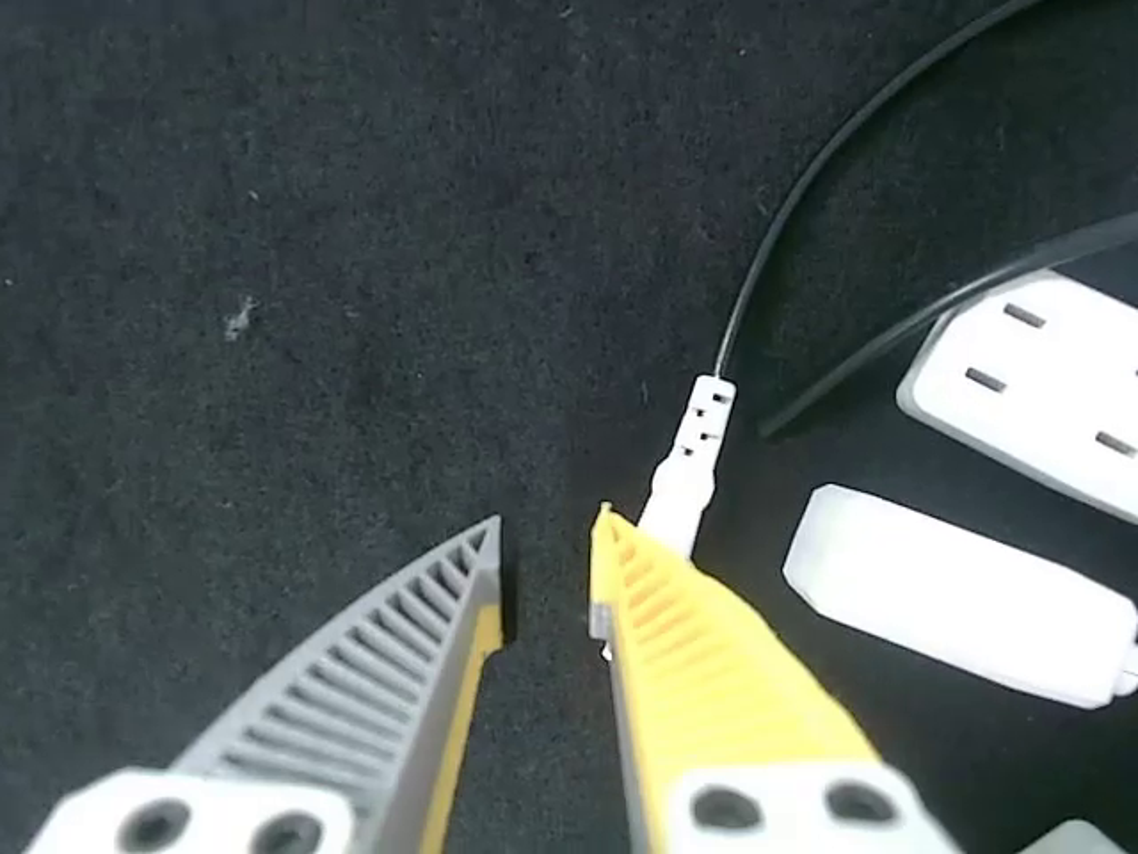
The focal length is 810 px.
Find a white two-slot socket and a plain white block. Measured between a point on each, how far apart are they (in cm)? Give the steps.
White two-slot socket: at (1023, 374), depth ~ 13.4 cm
Plain white block: at (969, 584), depth ~ 12.6 cm
Difference in the image plane ~ 3.6 cm
Depth difference = 13.4 - 12.6 = 0.8 cm
Straight-line distance = sqrt(difference in the image plane**2 + depth difference**2) = sqrt(3.6**2 + 0.8**2) = 3.7 cm
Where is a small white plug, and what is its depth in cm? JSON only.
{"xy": [685, 467], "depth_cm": 14.3}
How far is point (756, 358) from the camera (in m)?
0.16
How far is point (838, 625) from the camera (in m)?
0.16
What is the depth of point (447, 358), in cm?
16.3
